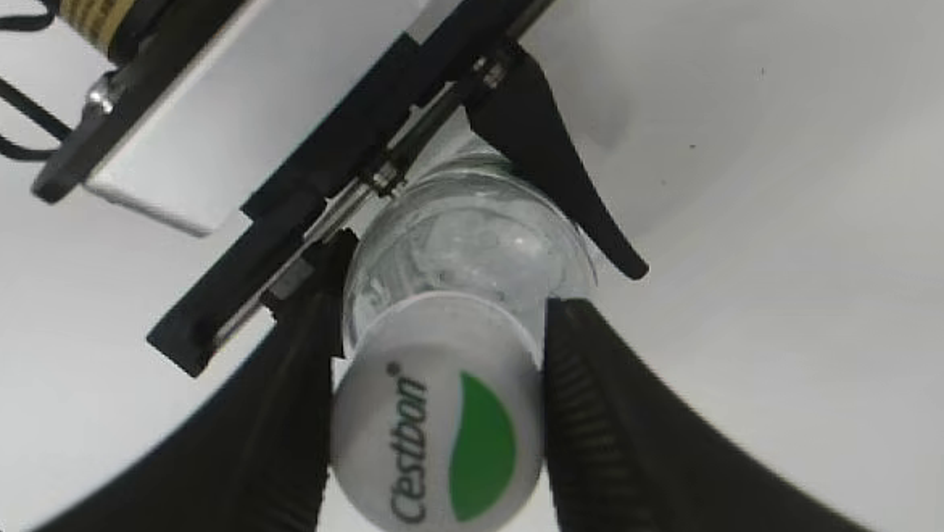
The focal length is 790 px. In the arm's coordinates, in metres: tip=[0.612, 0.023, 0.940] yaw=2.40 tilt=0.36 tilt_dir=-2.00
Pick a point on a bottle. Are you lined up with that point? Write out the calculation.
Bottle: pixel (461, 263)
Spot straight below the gripper: (441, 358)
Gap right in the picture ~ 0.000 m
Gap up in the picture ~ 0.008 m
Picture right, in the arm's axes = (cos(yaw), sin(yaw)) = (cos(2.40), sin(2.40)) = (-0.737, 0.675)
Picture up, in the arm's axes = (-sin(yaw), cos(yaw)) = (-0.675, -0.737)
Move = gap right * picture right + gap up * picture up = 0.000 * (-0.737, 0.675) + 0.008 * (-0.675, -0.737) = (-0.005, -0.006) m
New position = tip + move = (0.612, 0.023) + (-0.005, -0.006) = (0.607, 0.017) m
Distance to move = sqrt((-0.005)**2 + (-0.006)**2) = 0.008 m
Lined up (within 0.02 m)? 0.008 < 0.02, so yes
